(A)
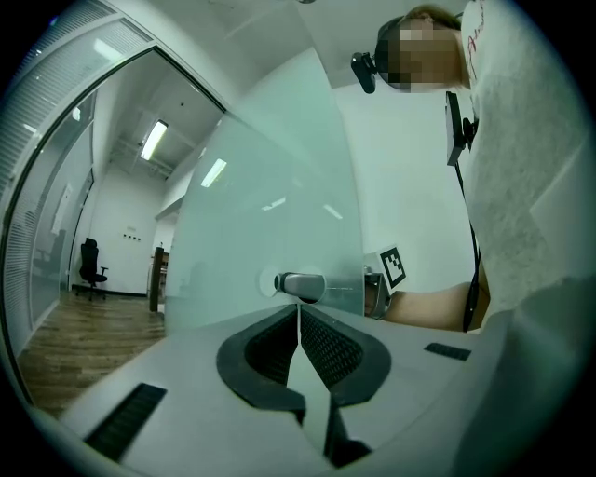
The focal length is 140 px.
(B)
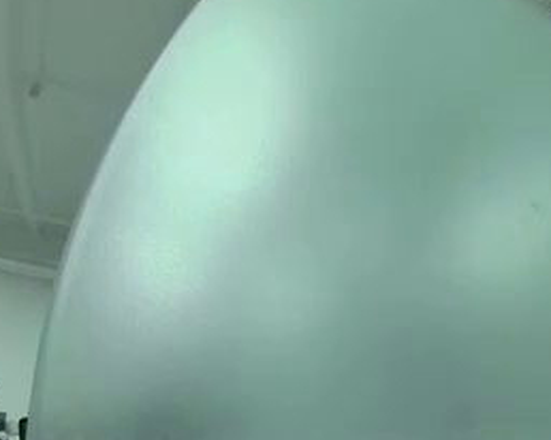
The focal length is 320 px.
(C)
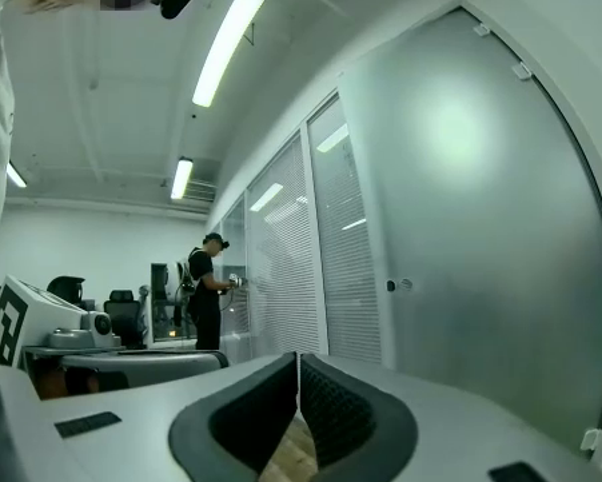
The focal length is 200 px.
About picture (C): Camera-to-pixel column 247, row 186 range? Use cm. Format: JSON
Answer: {"value_cm": 237}
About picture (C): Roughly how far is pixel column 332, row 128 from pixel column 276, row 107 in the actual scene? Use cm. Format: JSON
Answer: {"value_cm": 112}
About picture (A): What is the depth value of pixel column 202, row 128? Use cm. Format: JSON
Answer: {"value_cm": 202}
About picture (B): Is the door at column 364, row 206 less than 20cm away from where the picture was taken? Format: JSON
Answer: {"value": true}
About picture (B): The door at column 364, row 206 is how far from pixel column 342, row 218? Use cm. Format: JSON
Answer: {"value_cm": 1}
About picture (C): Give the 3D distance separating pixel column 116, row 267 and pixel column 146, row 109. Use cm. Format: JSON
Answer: {"value_cm": 334}
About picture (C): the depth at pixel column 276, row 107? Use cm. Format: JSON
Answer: {"value_cm": 194}
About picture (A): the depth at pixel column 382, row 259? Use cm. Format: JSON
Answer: {"value_cm": 17}
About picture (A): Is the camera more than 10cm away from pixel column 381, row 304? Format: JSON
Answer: {"value": true}
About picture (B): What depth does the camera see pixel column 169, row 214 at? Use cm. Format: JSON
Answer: {"value_cm": 12}
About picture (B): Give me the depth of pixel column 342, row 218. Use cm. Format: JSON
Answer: {"value_cm": 12}
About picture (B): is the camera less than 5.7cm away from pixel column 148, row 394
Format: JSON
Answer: {"value": false}
